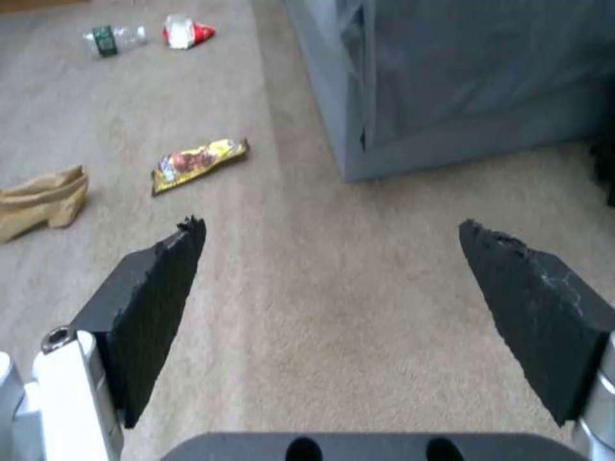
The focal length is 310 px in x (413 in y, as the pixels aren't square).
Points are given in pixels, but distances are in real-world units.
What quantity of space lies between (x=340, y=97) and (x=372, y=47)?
141mm

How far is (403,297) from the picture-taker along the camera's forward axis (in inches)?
18.21

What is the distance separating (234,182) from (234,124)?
0.548 ft

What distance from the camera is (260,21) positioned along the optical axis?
108.7 centimetres

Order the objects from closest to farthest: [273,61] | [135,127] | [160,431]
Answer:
[160,431] → [135,127] → [273,61]

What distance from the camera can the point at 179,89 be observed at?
2.785ft

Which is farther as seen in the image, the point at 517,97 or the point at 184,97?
the point at 184,97

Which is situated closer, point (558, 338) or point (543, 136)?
point (558, 338)

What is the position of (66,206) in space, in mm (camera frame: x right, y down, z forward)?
(-451, -36, 575)

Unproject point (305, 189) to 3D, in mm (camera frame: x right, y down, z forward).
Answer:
(-8, -62, 603)

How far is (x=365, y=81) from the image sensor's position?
15.85 inches

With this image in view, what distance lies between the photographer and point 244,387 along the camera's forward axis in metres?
0.40

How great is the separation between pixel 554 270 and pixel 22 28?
166.9 centimetres

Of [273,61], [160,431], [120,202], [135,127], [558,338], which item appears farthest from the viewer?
[273,61]

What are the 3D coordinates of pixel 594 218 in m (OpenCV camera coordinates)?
(0.479, -0.017, 0.526)

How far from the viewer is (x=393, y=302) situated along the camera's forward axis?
458 mm

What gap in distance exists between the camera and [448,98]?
45.7 centimetres

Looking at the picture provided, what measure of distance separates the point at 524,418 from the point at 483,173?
349 millimetres

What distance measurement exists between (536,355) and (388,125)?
38.3 cm

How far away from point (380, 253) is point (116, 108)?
74.0cm

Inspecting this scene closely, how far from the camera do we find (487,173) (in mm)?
598

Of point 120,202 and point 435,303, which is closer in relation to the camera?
point 435,303

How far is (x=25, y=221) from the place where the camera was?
0.57 meters
